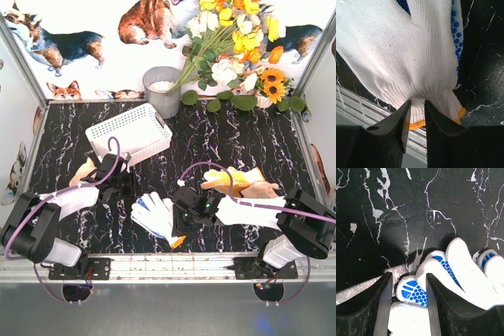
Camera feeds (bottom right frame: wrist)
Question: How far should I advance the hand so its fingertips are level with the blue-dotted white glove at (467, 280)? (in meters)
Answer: about 0.014 m

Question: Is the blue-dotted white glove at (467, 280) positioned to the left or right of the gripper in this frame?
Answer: right

